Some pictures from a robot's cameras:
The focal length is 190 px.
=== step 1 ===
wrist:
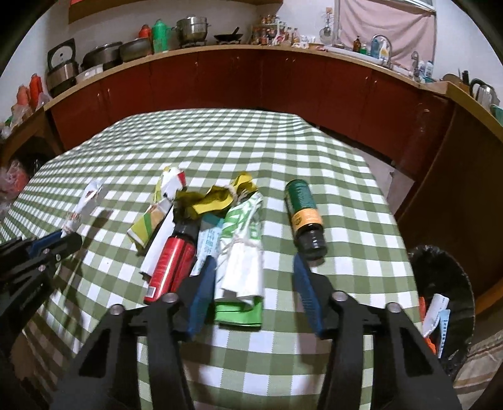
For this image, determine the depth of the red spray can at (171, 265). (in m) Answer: 0.115
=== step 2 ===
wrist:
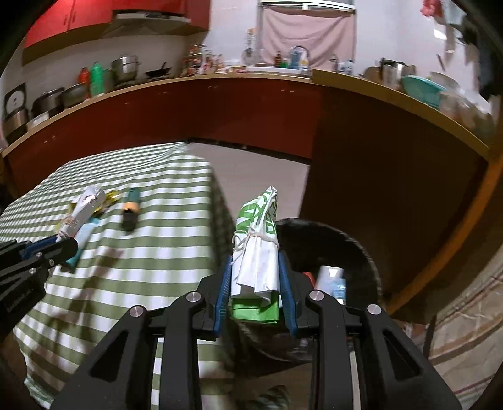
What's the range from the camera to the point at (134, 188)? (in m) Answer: 0.237
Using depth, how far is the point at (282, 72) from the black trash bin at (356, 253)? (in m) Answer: 2.083
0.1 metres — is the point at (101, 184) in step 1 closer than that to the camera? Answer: No
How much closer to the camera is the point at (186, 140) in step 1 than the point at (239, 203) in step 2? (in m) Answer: 0.963
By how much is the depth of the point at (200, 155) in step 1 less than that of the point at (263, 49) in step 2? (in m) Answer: 1.389
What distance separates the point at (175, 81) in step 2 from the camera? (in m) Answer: 1.419
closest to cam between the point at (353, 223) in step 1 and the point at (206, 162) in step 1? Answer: point at (353, 223) in step 1
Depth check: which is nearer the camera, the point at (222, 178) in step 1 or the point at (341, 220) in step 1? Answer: point at (341, 220) in step 1
